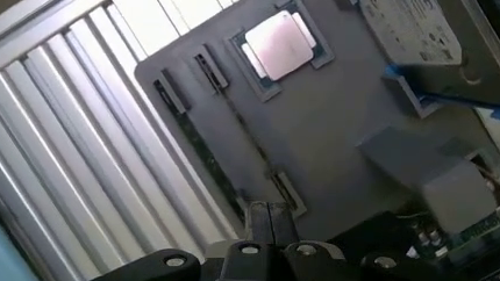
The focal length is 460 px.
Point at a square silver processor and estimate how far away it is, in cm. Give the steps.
Location: (278, 48)
Opposite edges: (250, 63), (308, 28)
Apparent size = √((308 − 250)² + (63 − 28)²) = 68 px
True size ≈ 5.0 cm
Depth = focal length × true size ÷ apparent size = 460 × 5.0 ÷ 68 = 33.8 cm
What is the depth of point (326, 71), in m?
0.352
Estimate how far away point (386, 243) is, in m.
0.298
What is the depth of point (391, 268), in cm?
9.9
